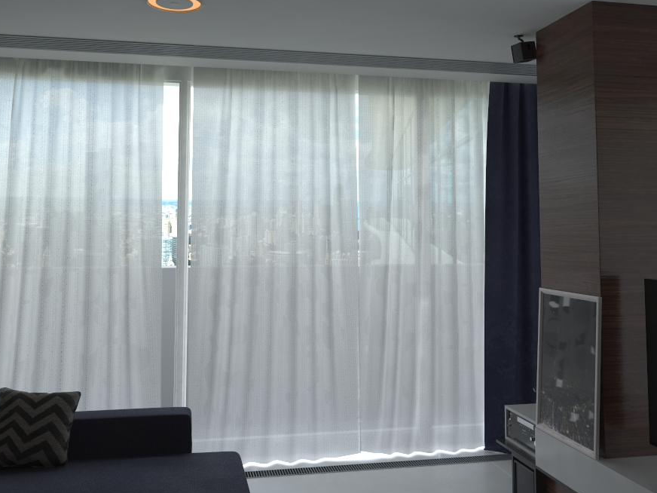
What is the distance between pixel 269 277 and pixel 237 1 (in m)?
1.93

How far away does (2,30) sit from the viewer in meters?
3.41

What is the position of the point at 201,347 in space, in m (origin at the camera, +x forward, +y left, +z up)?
(4.33, 0.81, -0.64)

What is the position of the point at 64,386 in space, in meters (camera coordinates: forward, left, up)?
(4.17, 1.63, -0.86)

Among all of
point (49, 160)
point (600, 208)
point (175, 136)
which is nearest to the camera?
point (600, 208)

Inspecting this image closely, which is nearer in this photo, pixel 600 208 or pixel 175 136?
pixel 600 208

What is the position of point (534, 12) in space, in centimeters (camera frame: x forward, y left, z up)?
(315, -100, 113)

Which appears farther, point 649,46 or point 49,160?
point 49,160

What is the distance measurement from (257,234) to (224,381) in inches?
37.9

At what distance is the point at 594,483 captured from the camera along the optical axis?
119 inches

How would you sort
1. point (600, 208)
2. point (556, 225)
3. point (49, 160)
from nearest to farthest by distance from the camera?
point (600, 208) < point (556, 225) < point (49, 160)

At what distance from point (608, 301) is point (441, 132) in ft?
6.51

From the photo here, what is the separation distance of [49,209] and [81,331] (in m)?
0.78

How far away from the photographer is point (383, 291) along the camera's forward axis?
4511 millimetres

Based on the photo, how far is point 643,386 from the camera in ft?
10.1

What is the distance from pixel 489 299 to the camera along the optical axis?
4.71 m

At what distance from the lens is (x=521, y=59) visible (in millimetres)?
3510

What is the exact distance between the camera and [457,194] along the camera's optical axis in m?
4.71

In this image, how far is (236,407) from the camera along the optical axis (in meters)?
4.39

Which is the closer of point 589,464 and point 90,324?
point 589,464

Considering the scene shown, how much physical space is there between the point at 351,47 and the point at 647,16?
153 centimetres

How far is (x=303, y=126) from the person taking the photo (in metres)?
4.45

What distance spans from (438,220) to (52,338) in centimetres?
264
